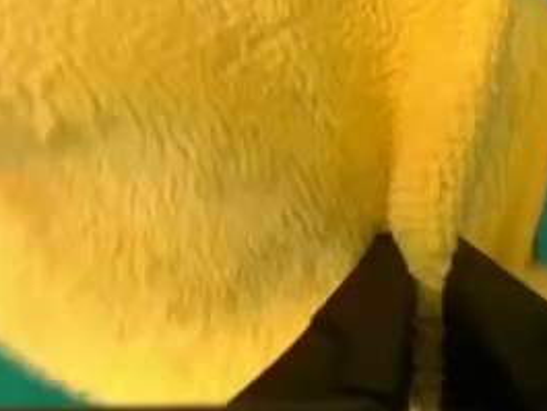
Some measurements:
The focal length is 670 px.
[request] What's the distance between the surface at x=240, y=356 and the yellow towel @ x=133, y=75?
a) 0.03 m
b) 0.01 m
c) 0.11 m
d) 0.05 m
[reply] d
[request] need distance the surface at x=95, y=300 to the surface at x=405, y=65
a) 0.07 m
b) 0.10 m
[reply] a
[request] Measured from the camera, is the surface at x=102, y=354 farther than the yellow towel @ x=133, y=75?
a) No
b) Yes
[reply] b
